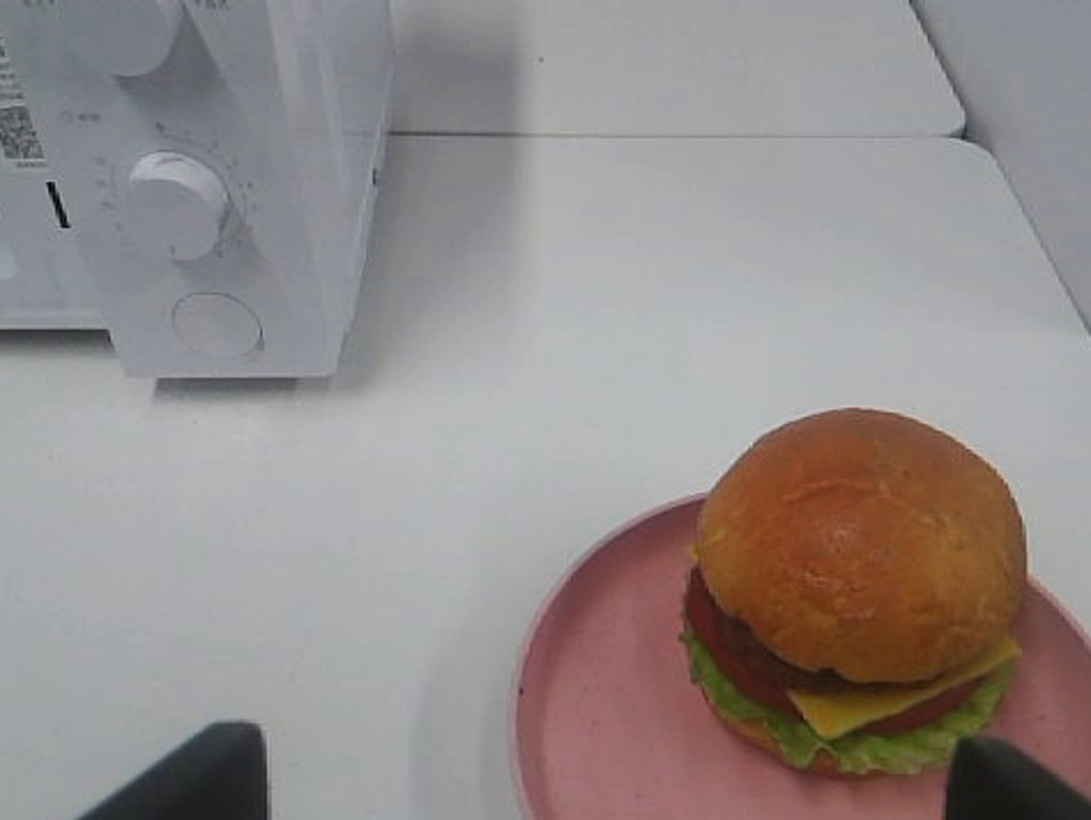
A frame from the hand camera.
If the round button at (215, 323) were picked up and set down at the burger, it would have traveled across the image to the right.
direction to move the power knob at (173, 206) to reach the burger, left or right: right
The way the round button must go, vertically in the frame, to land at the burger is down.
In image terms, the vertical direction the power knob must move to reach the burger is down.
